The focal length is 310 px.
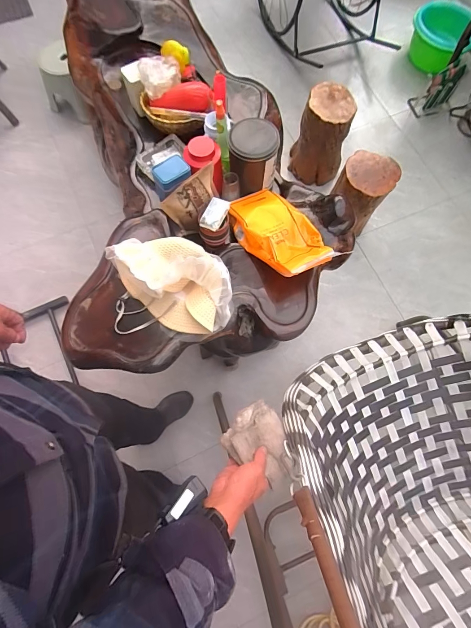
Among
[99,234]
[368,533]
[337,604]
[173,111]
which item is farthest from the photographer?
[99,234]

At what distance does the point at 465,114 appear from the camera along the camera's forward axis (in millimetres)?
1720

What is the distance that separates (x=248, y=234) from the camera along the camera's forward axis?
2.561 ft

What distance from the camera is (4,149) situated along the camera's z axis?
1.61 meters

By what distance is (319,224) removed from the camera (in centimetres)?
83.3

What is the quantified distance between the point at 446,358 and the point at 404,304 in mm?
671

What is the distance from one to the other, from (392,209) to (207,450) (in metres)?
1.48

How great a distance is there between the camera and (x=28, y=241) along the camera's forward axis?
1493 millimetres

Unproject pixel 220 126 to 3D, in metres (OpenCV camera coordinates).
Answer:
(-0.041, -0.495, 0.816)

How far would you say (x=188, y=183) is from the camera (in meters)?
0.71

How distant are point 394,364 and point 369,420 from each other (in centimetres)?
16.6

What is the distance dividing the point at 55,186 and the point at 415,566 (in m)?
2.01

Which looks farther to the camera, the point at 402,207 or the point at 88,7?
the point at 402,207

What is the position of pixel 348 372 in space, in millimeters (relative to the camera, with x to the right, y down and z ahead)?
(303, 156, 831)

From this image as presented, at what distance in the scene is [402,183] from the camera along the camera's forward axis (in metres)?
1.65

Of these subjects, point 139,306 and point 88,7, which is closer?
point 139,306

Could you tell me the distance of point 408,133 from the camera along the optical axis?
1.72 metres

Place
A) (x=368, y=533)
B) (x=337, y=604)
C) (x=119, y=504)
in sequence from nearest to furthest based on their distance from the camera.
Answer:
(x=337, y=604) → (x=119, y=504) → (x=368, y=533)

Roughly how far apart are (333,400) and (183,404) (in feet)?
2.20

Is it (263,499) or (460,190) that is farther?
(460,190)

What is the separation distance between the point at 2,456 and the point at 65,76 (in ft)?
5.85

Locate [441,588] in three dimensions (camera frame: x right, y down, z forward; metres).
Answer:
(0.468, 0.625, 0.702)

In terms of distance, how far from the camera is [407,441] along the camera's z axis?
83.5 cm
